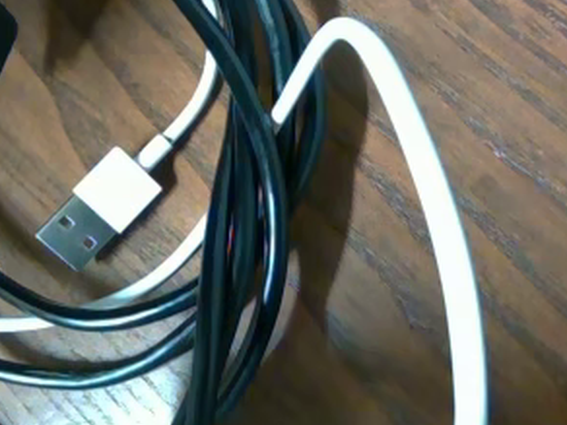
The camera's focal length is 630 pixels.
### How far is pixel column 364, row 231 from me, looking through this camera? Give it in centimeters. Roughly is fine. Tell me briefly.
Pixel column 364, row 231 has a depth from the camera of 13 centimeters.

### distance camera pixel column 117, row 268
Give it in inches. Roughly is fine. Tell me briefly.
Seen from the camera, pixel column 117, row 268 lies at a depth of 5 inches.

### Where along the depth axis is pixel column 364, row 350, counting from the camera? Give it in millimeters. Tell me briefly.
The range from the camera to pixel column 364, row 350 is 122 millimeters.

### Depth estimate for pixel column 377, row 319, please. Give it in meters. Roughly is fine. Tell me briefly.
Pixel column 377, row 319 sits 0.12 meters from the camera.

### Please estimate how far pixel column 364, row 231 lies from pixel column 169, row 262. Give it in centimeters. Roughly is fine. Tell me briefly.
The real-world distance between pixel column 364, row 231 and pixel column 169, row 262 is approximately 4 centimeters.

